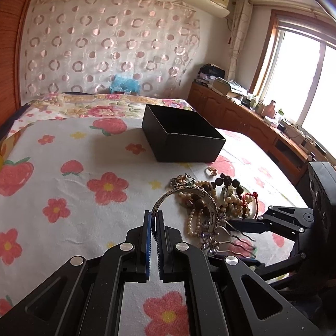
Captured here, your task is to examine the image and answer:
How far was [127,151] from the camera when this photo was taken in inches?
10.59

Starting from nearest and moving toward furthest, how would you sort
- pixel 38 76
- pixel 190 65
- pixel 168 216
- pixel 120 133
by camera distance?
1. pixel 168 216
2. pixel 120 133
3. pixel 38 76
4. pixel 190 65

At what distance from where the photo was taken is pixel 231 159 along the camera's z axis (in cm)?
35.5

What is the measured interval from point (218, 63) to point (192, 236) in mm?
2612

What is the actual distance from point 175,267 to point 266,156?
20.83 inches

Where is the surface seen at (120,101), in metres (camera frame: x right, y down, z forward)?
(-0.384, -0.557, 1.206)

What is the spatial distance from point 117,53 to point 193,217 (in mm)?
2103

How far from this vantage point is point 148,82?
1.928 m

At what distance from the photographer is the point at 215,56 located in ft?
6.334

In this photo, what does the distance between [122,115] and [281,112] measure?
1.599m

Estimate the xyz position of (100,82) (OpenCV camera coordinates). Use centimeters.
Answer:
(-84.4, -111.5, 169.5)

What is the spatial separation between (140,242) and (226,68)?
8.067ft

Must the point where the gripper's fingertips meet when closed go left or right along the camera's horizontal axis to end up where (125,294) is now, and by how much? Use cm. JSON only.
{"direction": "left", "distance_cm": 2.4}

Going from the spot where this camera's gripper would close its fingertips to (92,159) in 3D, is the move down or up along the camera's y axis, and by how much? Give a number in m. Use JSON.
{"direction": "up", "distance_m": 0.055}

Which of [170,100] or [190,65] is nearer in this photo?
[170,100]

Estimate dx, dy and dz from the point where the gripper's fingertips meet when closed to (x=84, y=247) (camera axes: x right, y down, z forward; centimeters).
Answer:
(-7.1, 3.9, 0.0)

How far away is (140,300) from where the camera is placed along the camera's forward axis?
0.106 meters

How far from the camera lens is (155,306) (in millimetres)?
105

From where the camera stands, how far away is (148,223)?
0.101 m

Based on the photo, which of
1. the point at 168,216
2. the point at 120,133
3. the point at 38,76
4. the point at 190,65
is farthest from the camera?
the point at 190,65

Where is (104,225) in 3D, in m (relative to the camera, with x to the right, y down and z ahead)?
(-0.069, 0.063, 0.156)

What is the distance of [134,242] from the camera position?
82mm

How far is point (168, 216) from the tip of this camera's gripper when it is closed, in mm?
67

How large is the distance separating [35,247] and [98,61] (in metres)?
2.092

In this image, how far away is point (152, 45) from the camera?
5.213 ft

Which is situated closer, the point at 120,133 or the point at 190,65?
the point at 120,133

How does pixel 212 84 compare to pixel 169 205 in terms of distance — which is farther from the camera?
pixel 212 84
